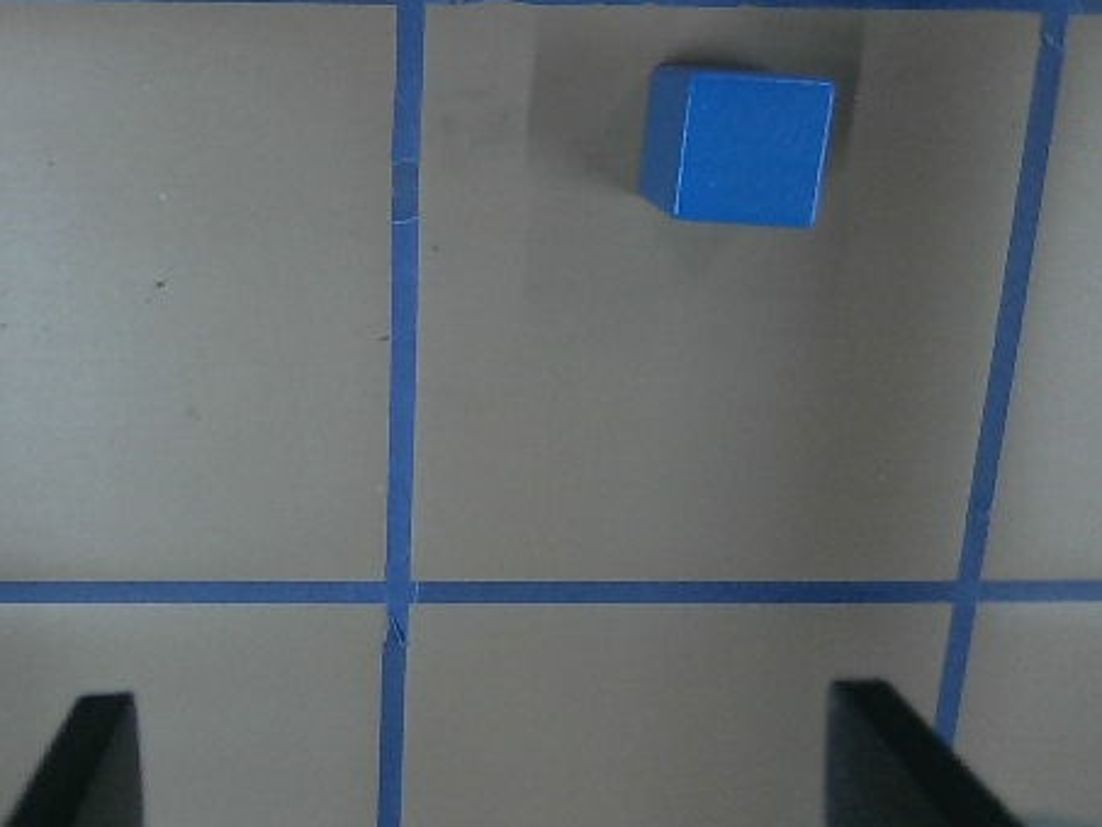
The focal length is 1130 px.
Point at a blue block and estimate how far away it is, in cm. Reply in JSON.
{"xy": [735, 147], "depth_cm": 37.6}
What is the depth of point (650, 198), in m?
0.411
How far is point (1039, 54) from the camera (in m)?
0.421
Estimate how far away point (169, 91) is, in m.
0.416
